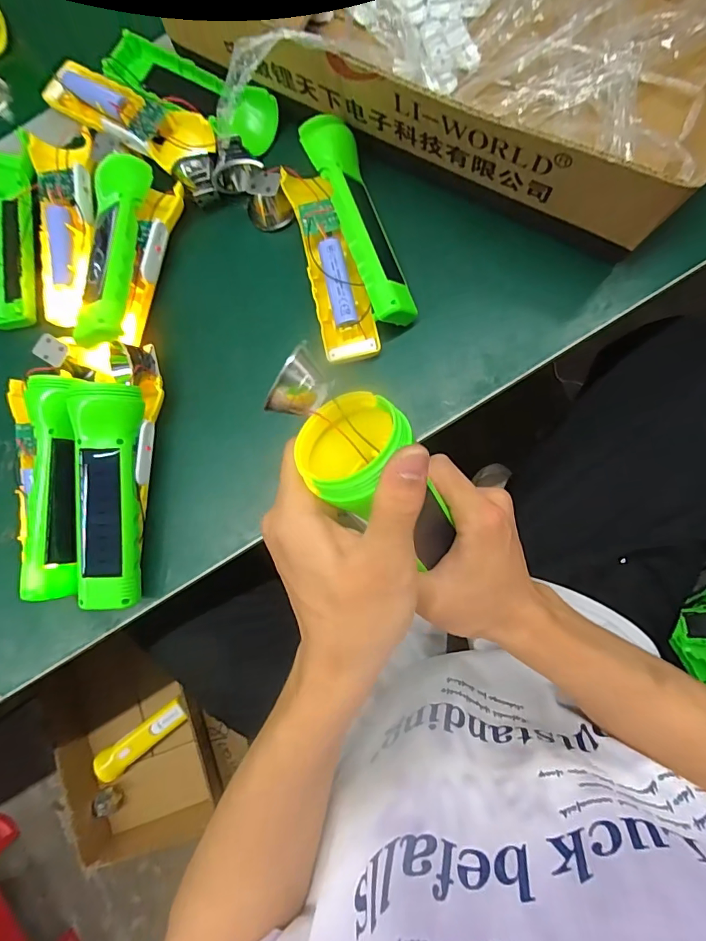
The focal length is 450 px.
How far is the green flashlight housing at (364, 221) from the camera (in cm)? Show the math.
Opposite edges: (317, 115), (406, 326)
Physical size ≈ 17.7 cm
Apparent size = √((406 - 317)² + (326 - 115)²) = 229 px
Depth = focal length · physical size / apparent size = 450 · 17.7 / 229 = 34.8 cm
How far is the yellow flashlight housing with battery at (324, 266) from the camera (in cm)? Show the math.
Opposite edges: (307, 177), (355, 360)
Physical size ≈ 14.8 cm
Apparent size = √((355 - 307)² + (360 - 177)²) = 189 px
Depth = focal length · physical size / apparent size = 450 · 14.8 / 189 = 35.2 cm
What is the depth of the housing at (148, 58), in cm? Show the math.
Opposite edges: (115, 45), (277, 134)
Physical size ≈ 15.8 cm
Apparent size = √((277 - 115)² + (134 - 45)²) = 185 px
Depth = focal length · physical size / apparent size = 450 · 15.8 / 185 = 38.4 cm
